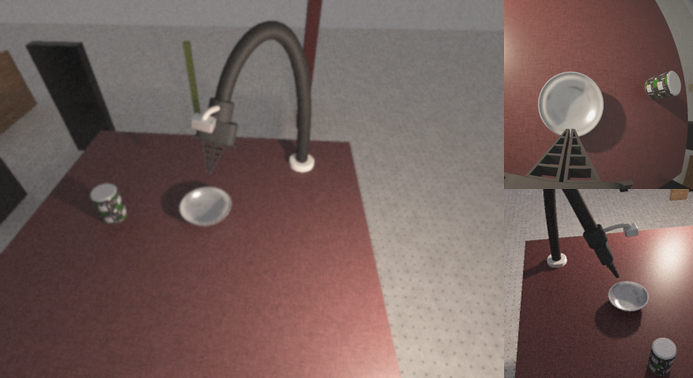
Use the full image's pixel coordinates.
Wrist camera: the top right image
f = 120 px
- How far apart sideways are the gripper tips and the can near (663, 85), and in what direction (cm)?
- Something like 24.4 centimetres right.
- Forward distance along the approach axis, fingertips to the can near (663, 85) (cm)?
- 12.3 centimetres or so.
